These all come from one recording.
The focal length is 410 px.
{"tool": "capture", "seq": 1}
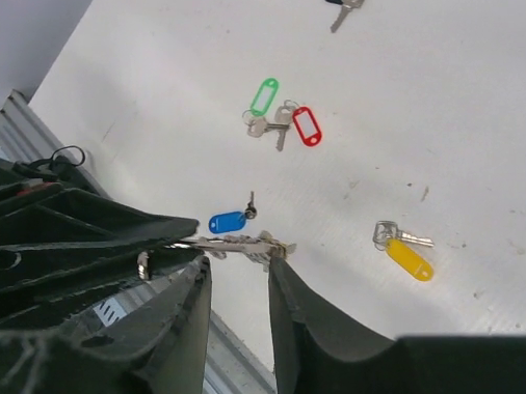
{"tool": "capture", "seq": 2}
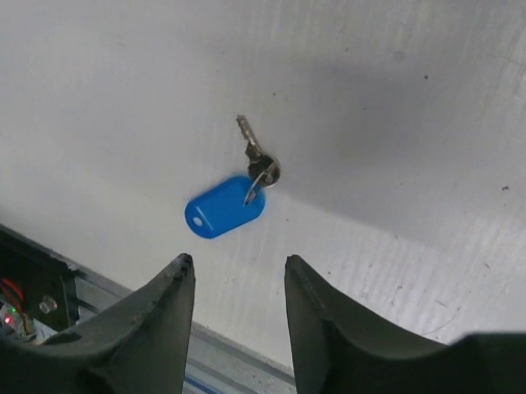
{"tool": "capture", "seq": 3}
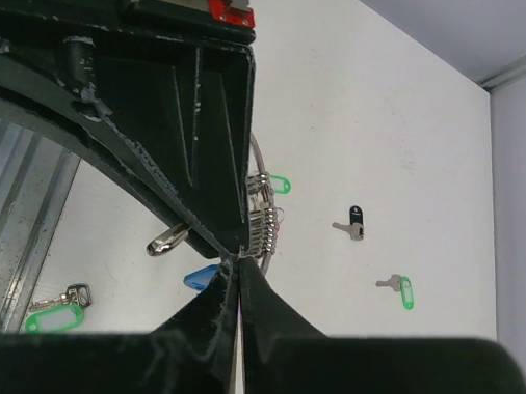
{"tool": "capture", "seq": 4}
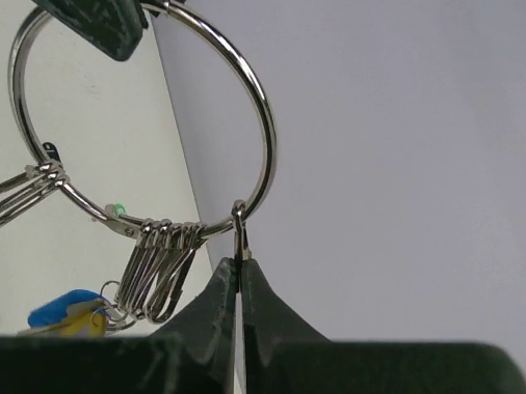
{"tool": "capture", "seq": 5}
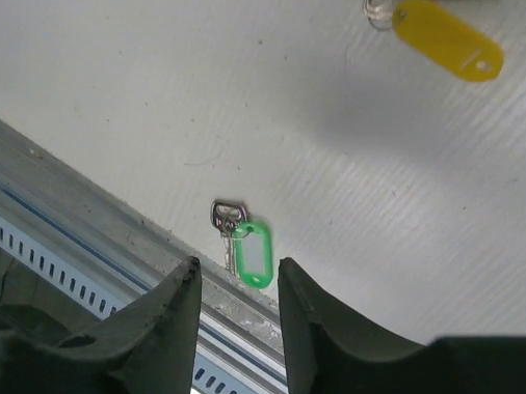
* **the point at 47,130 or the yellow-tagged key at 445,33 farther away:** The point at 47,130.
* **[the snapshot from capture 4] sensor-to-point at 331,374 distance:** 0.032 m.
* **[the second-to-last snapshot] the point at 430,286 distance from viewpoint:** 0.658 m.
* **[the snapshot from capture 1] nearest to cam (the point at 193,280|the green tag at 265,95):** The point at 193,280.
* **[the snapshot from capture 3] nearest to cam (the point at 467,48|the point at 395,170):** The point at 395,170.
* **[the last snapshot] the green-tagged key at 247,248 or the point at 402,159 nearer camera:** The point at 402,159.
